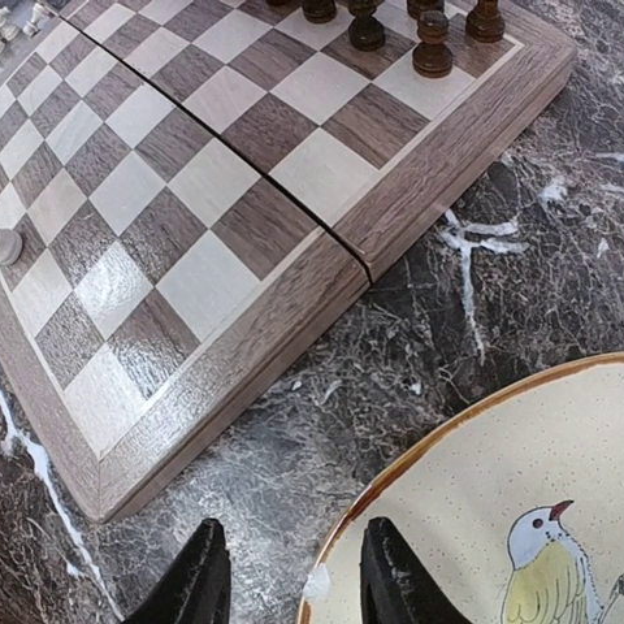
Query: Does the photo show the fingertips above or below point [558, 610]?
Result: The fingertips appear above point [558, 610] in the photo.
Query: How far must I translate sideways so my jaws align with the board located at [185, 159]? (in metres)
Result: About 0.045 metres to the left.
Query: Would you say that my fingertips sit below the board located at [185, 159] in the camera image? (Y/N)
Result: Y.
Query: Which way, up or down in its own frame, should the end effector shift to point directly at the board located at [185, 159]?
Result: Go up.
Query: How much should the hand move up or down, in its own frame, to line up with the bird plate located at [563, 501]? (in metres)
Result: You'd move 0.025 metres down.
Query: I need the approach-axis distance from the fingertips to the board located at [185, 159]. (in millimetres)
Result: Looks like 120 millimetres.
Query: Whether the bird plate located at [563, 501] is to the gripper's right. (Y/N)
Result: Y
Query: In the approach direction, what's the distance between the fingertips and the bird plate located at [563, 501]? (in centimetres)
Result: Close to 2.3 centimetres.
